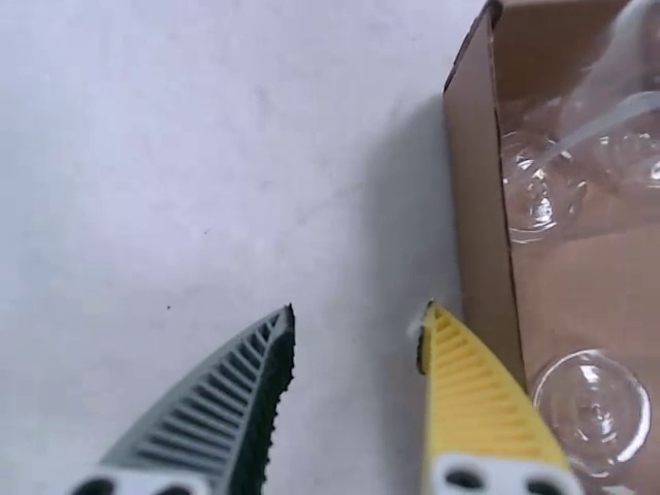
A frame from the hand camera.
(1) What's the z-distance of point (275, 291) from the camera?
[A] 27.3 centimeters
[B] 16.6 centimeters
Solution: [B]
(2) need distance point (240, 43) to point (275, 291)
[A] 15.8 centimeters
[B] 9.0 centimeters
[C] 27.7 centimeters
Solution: [B]
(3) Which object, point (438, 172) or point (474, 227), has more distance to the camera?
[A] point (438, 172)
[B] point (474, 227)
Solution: [A]
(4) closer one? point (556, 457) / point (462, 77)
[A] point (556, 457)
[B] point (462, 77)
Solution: [A]
